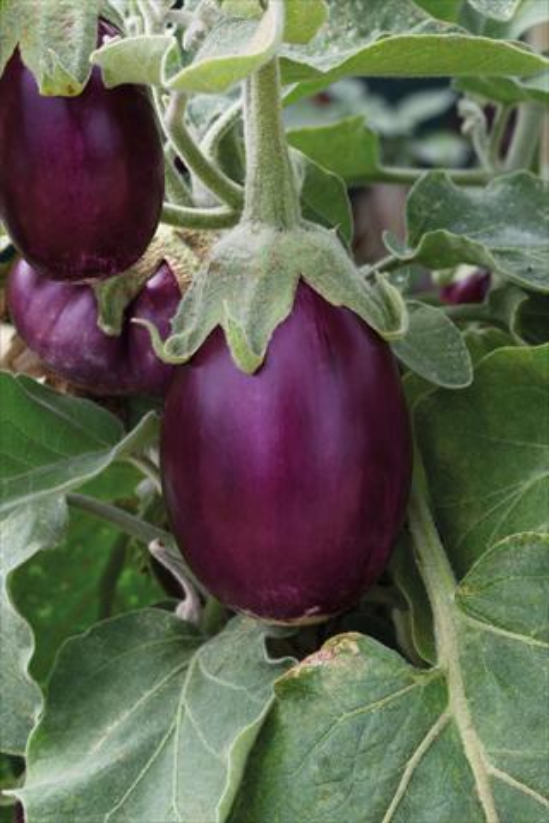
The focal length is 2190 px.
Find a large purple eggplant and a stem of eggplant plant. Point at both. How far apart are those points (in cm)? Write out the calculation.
Large purple eggplant: at (289, 465), depth ≈ 72.1 cm
Stem of eggplant plant: at (268, 155), depth ≈ 74.0 cm
Difference in the image plane ≈ 10.5 cm
Depth difference = 74.0 − 72.1 = 1.9 cm
Total distance = √(difference in the image plane² + depth difference²) = √(10.5² + 1.9²) = 10.7 cm
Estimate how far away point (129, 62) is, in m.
0.674
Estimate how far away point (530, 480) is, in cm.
80.3
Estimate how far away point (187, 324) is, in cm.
75.9
